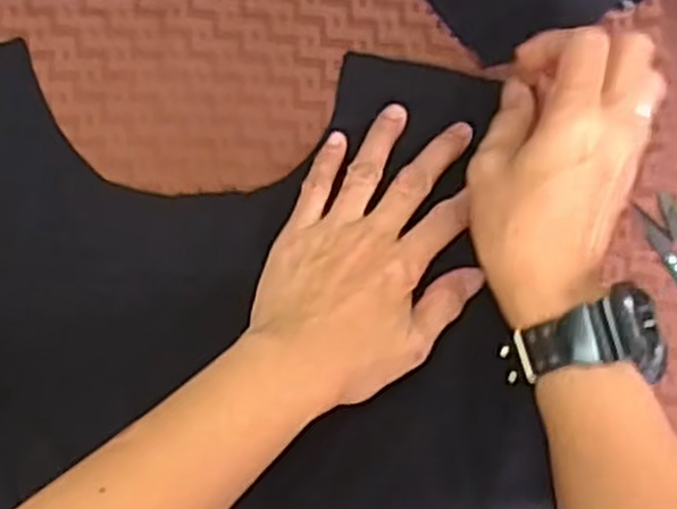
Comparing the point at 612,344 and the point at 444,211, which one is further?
the point at 444,211

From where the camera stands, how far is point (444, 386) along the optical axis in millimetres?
444

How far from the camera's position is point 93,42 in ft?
1.57

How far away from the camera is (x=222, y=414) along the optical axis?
13.88 inches

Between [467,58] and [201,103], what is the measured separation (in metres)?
0.16

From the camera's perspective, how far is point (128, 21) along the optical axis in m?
0.49

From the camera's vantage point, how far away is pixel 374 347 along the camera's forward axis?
41.9 centimetres

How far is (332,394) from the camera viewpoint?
1.325 feet

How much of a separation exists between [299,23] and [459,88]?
0.10m

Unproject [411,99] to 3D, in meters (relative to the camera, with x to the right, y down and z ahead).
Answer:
(0.040, -0.087, 0.505)

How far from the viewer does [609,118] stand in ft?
1.36

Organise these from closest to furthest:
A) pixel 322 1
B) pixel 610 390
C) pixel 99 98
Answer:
1. pixel 610 390
2. pixel 99 98
3. pixel 322 1

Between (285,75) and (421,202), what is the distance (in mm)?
109

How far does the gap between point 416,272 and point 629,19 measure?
219mm

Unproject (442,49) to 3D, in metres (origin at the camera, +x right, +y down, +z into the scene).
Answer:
(0.058, -0.117, 0.520)

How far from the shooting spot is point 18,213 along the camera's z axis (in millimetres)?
434

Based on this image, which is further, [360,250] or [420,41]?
[420,41]

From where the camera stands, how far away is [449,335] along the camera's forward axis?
44.5 centimetres

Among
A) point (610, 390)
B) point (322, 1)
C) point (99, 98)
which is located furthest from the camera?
point (322, 1)

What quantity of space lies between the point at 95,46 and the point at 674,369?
371mm

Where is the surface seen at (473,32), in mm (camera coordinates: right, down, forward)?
(75, -125, 519)

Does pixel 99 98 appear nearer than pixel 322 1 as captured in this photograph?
Yes

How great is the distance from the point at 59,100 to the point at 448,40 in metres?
0.23
